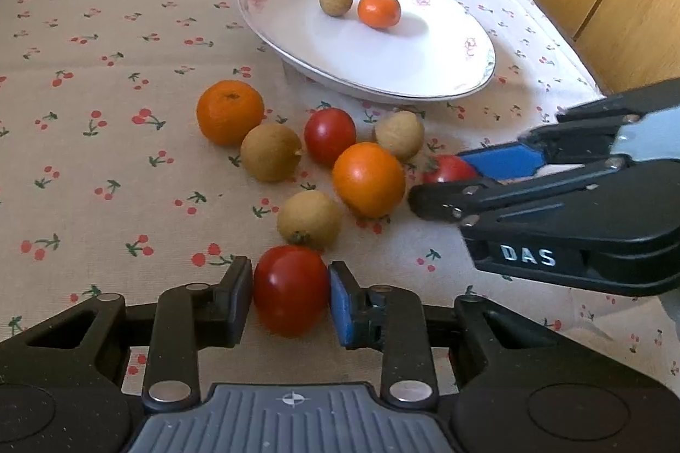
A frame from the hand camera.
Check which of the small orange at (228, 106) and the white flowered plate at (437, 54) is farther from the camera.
The white flowered plate.
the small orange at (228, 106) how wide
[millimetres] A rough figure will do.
33 mm.
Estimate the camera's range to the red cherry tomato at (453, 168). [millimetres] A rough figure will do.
196 mm.
